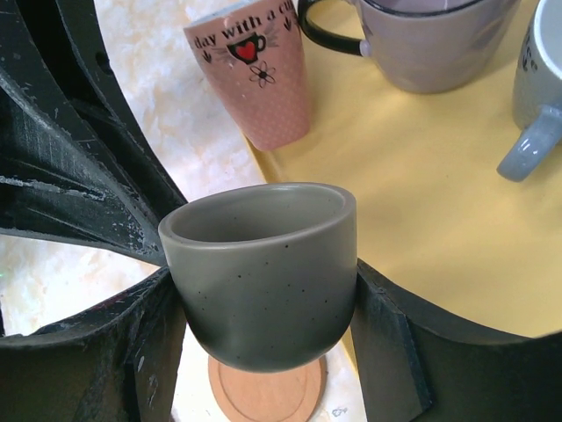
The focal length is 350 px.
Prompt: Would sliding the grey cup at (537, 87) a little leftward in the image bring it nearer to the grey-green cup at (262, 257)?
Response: yes

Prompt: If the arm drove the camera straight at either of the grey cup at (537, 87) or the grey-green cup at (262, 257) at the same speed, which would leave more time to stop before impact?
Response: the grey cup

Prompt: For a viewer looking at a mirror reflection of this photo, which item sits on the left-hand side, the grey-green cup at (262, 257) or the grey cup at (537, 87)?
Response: the grey cup

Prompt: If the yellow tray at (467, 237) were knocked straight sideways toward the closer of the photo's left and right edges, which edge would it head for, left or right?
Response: right

